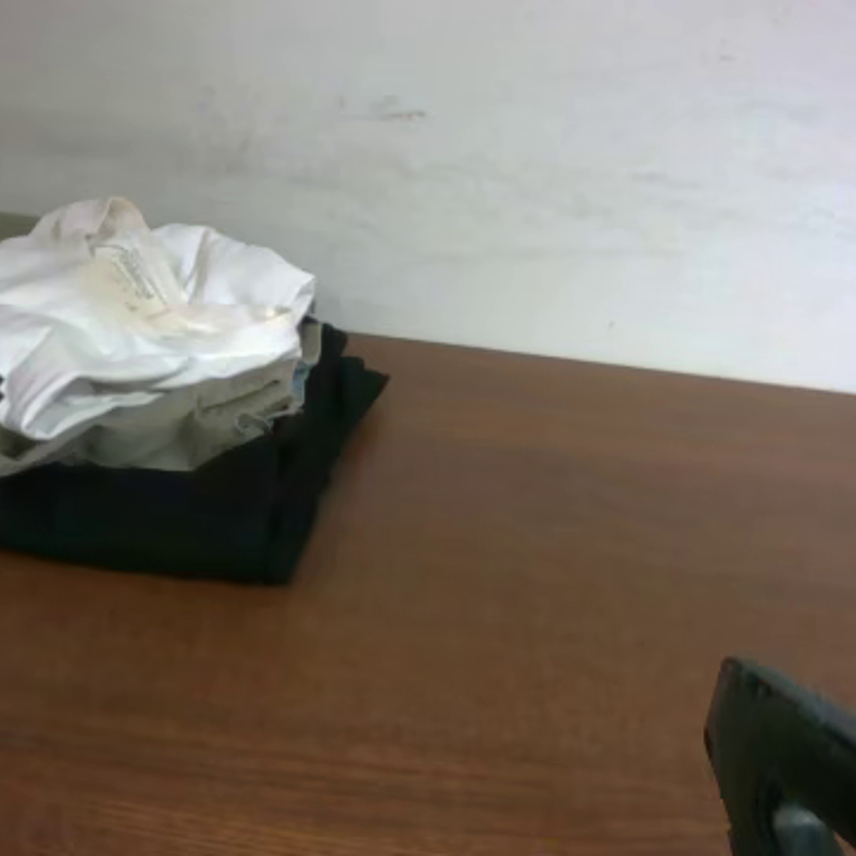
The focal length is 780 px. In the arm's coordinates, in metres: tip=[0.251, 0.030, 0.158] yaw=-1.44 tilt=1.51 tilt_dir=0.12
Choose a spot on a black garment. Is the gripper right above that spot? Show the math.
Black garment: pixel (215, 521)
Going straight down, the gripper lands: below the picture
Offset right in the picture ≈ -0.045 m
Offset up in the picture ≈ 0.222 m
Picture right, in the arm's axes = (cos(yaw), sin(yaw)) = (cos(-1.44), sin(-1.44)) = (0.130, -0.991)
Picture up, in the arm's axes = (-sin(yaw), cos(yaw)) = (0.991, 0.130)
Move = offset right × picture right + offset up × picture up = -0.045 × (0.130, -0.991) + 0.222 × (0.991, 0.130) = (0.214, 0.073) m
Goal = tip + move = (0.251, 0.030) + (0.214, 0.073) = (0.465, 0.103) m
Length of the move = √(0.214² + 0.073²) = 0.226 m
Lined up (within 0.02 m)? 0.226 ≥ 0.02, so no
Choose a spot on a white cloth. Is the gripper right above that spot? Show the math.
White cloth: pixel (105, 312)
Going straight down, the gripper lands: below the picture
Offset right in the picture ≈ -0.125 m
Offset up in the picture ≈ 0.344 m
Picture right, in the arm's axes = (cos(yaw), sin(yaw)) = (cos(-1.44), sin(-1.44)) = (0.130, -0.991)
Picture up, in the arm's axes = (-sin(yaw), cos(yaw)) = (0.991, 0.130)
Move = offset right × picture right + offset up × picture up = -0.125 × (0.130, -0.991) + 0.344 × (0.991, 0.130) = (0.325, 0.169) m
Goal = tip + move = (0.251, 0.030) + (0.325, 0.169) = (0.576, 0.199) m
Length of the move = √(0.325² + 0.169²) = 0.366 m
Lined up (within 0.02 m)? 0.366 ≥ 0.02, so no
